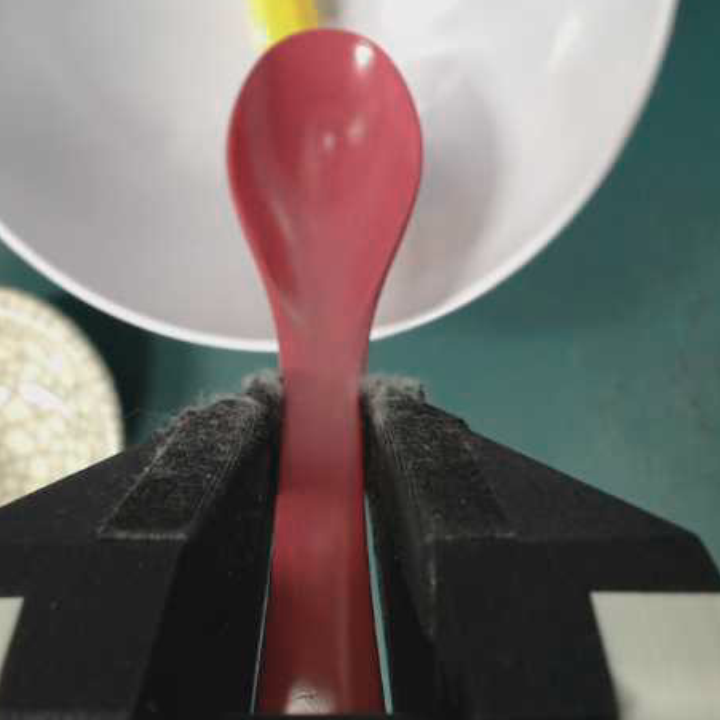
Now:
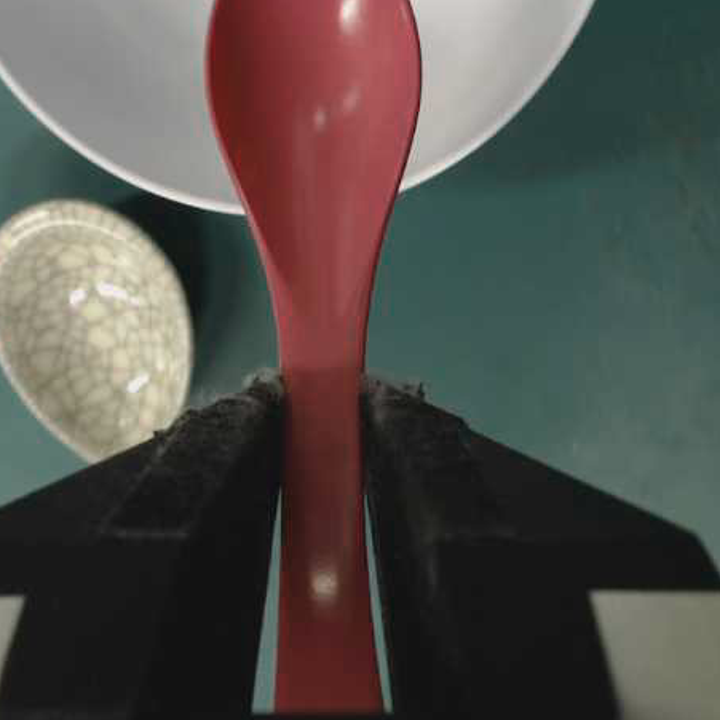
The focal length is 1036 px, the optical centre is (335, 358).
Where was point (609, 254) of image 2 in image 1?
[595, 420]
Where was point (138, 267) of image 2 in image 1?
[71, 370]
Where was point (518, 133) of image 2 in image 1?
[512, 278]
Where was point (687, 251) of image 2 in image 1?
[680, 427]
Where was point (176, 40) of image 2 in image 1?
[148, 131]
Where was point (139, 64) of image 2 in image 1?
[102, 153]
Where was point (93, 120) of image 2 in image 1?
[38, 211]
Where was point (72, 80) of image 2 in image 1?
[21, 163]
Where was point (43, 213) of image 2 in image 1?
out of view
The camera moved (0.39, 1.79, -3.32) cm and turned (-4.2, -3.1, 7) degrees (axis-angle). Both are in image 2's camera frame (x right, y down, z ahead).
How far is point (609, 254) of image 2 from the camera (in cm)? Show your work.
Match in image 1: (595, 420)
Lens distortion: small
Without the rotation = (595, 420) rotated by (4.2, 3.1, -7) degrees = (656, 308)
Shift in y = 308 − 254 = 54 px
Pixels from centre = 308 − 358 = -50 px
Depth = (focal length × move down − pixels from centre × move ahead) ÷ shift = (1036 × 1.79 − (-50) × (-3.32)) ÷ 54 = (1854.44 − 166) ÷ 54 = 1688.44 ÷ 54 = 31.3 cm
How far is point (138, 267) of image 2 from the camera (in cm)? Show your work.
Match in image 1: (71, 370)
Lens distortion: small
Without the rotation = (71, 370) rotated by (4.2, 3.1, -7) degrees = (128, 323)
Shift in y = 323 − 267 = 56 px
Pixels from centre = 323 − 358 = -35 px
Depth = (focal length × move down − pixels from centre × move ahead) ÷ shift = (1036 × 1.79 − (-35) × (-3.32)) ÷ 56 = (1854.44 − 116.2) ÷ 56 = 1738.24 ÷ 56 = 31.0 cm
